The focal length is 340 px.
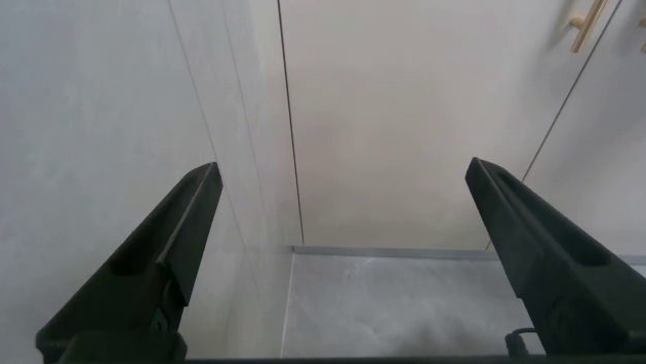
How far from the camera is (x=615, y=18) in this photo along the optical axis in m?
0.371

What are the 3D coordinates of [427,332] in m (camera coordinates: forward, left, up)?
(0.682, -0.214, -0.310)

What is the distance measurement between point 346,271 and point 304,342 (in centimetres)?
18.2

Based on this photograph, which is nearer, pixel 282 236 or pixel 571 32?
pixel 571 32

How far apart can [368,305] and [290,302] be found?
16.9 centimetres

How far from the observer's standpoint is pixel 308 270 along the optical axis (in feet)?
2.547

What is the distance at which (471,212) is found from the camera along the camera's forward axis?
60.2 cm

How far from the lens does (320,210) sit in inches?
23.73

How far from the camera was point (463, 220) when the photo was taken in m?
0.615

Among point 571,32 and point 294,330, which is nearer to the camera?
point 571,32

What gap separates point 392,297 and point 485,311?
19.7 cm

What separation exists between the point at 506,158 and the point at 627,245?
445 mm

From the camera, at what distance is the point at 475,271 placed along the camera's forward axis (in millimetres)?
768

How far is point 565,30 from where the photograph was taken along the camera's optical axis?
36.5 cm

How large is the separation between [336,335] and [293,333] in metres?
0.089

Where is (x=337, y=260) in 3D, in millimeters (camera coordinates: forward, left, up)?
(793, -36, -187)

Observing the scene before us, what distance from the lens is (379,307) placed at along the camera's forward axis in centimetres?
71.8

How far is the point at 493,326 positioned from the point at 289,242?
1.498 ft

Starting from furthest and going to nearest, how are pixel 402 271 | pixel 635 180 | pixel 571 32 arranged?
pixel 402 271
pixel 635 180
pixel 571 32

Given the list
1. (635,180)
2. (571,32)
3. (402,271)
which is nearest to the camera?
(571,32)

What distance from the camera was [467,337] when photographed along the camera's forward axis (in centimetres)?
67.2

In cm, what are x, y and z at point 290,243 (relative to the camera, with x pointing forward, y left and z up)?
(68.3, 6.6, -12.5)
